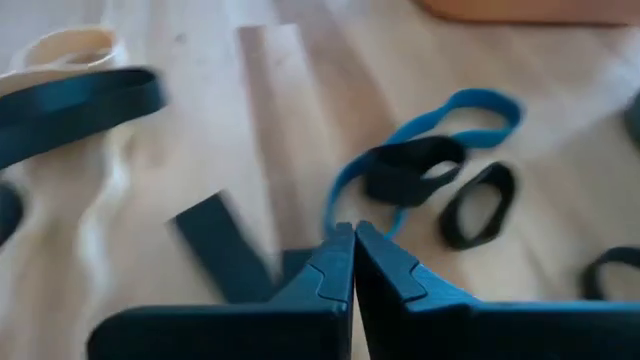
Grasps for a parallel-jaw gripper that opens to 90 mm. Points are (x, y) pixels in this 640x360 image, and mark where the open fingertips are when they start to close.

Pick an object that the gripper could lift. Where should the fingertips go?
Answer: [[449, 278], [495, 157]]

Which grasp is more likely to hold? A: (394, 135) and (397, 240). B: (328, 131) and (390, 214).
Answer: A

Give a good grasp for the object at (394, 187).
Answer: [[397, 140], [400, 234]]

